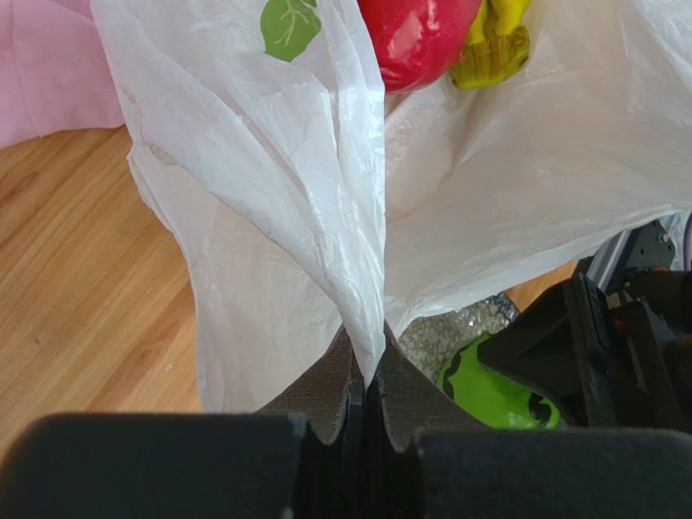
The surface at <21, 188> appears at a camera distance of 24.6 cm.
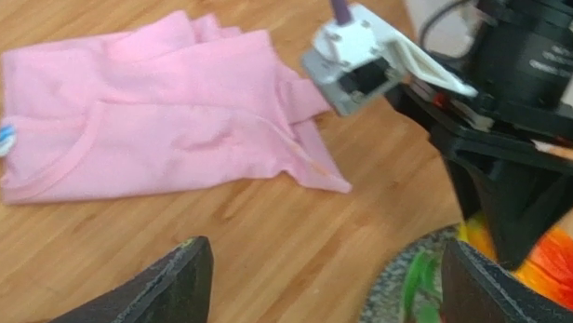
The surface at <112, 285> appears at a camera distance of 51.2 cm.
